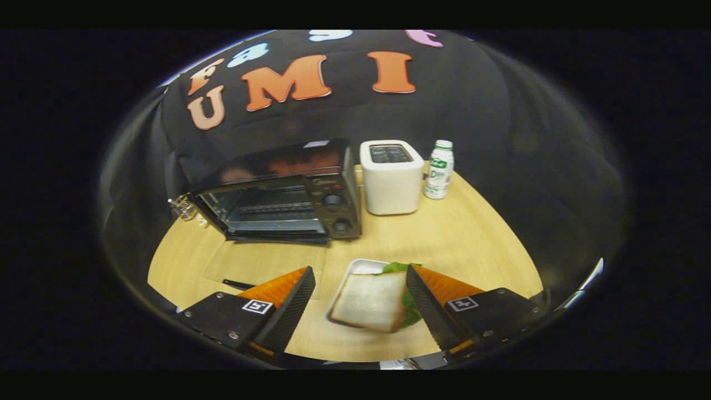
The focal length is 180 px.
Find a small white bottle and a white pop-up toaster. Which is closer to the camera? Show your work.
Small white bottle: pixel (439, 169), depth ≈ 39.2 cm
White pop-up toaster: pixel (391, 178), depth ≈ 33.6 cm
Comparison: 33.6 < 39.2
Closer: white pop-up toaster
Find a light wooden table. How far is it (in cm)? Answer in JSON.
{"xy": [455, 244], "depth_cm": 33.5}
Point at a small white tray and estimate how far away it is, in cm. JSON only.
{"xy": [362, 266], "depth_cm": 30.8}
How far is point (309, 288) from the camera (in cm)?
12.8
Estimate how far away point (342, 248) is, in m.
0.358
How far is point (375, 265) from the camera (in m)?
0.301
